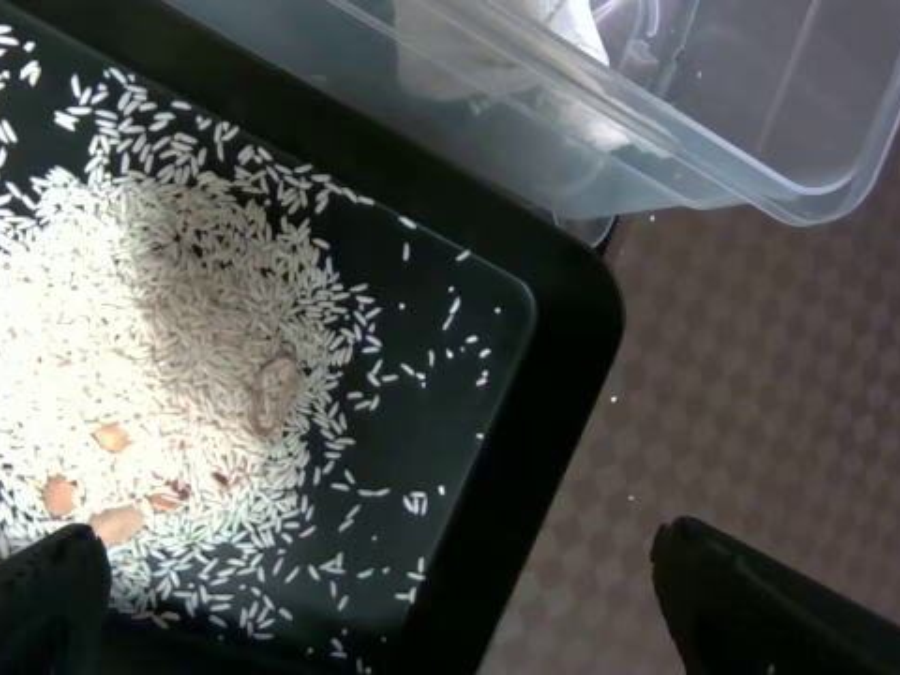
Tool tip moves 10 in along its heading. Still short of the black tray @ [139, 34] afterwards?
No.
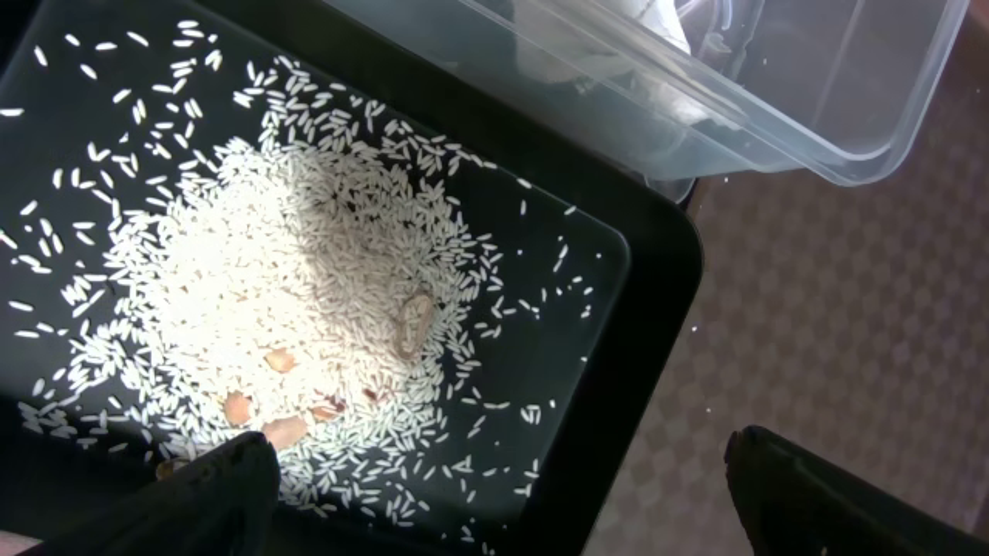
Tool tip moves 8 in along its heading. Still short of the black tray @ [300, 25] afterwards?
No.
